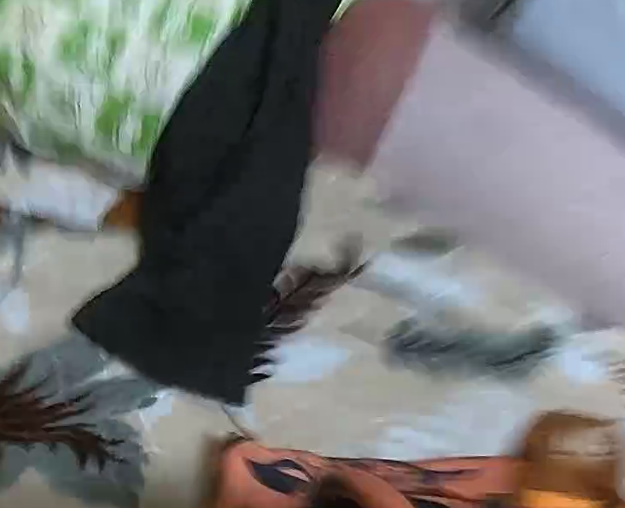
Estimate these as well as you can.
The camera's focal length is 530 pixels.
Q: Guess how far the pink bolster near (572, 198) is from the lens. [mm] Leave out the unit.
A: 486
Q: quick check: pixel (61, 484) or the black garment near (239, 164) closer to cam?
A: pixel (61, 484)
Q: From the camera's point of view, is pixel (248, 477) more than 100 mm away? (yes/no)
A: yes
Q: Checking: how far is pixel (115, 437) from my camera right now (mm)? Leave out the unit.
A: 247
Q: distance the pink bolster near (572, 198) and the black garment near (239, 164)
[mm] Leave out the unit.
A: 338
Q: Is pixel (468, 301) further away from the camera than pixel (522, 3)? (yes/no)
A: no
